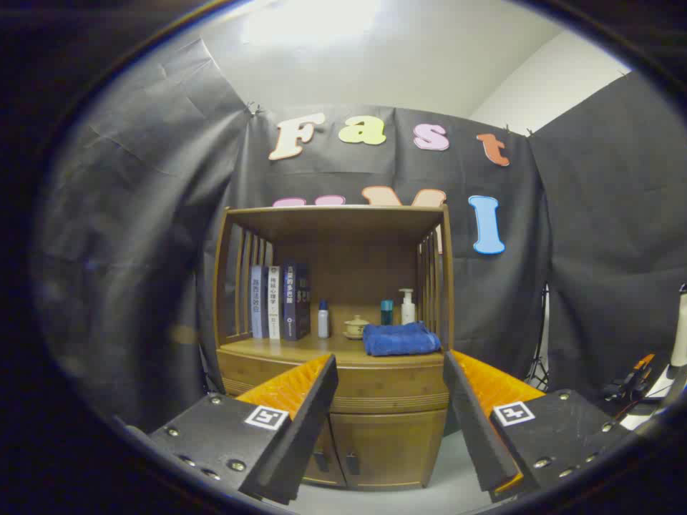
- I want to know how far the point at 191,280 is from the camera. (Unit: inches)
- 32.6in
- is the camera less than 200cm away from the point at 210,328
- Yes
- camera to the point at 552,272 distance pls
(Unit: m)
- 0.808m
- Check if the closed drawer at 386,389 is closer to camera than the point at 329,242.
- Yes
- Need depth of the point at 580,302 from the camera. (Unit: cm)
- 61.6cm
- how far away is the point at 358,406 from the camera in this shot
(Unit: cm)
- 38.9cm
